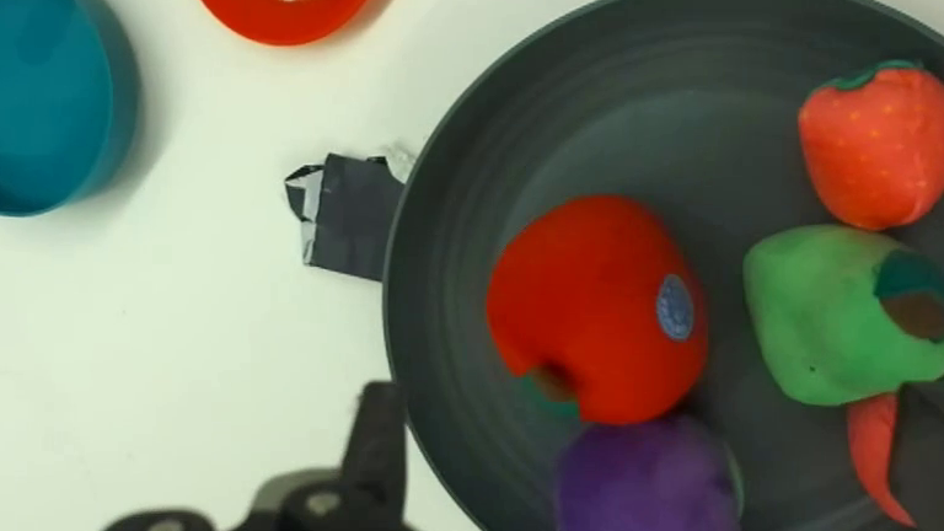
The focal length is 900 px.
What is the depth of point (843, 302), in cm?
27.6
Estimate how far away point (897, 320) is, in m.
0.262
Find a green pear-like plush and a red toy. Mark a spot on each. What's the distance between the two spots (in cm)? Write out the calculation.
Green pear-like plush: pixel (852, 301), depth ≈ 27.4 cm
Red toy: pixel (595, 291), depth ≈ 30.6 cm
Difference in the image plane ≈ 7.3 cm
Depth difference = 30.6 − 27.4 = 3.2 cm
Distance = √(difference in the image plane² + depth difference²) = √(7.3² + 3.2²) = 8.0 cm
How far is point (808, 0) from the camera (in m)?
0.300
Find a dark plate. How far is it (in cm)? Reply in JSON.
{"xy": [639, 105], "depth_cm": 34.8}
